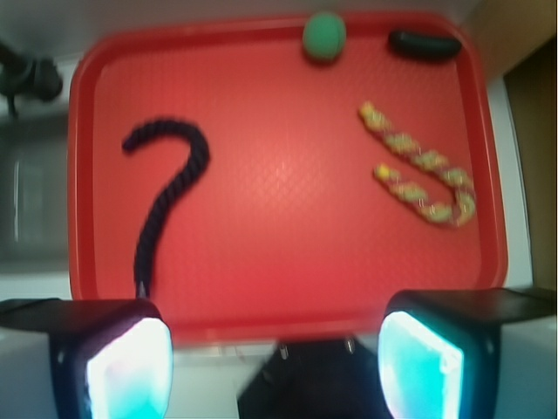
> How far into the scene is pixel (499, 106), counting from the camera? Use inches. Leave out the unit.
11.2
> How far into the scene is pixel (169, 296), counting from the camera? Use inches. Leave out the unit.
10.8
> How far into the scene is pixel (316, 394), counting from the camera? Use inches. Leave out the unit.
9.6
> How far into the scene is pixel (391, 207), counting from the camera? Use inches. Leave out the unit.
10.8
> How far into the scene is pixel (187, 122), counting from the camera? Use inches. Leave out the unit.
10.6
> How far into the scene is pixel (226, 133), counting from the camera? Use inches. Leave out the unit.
11.0
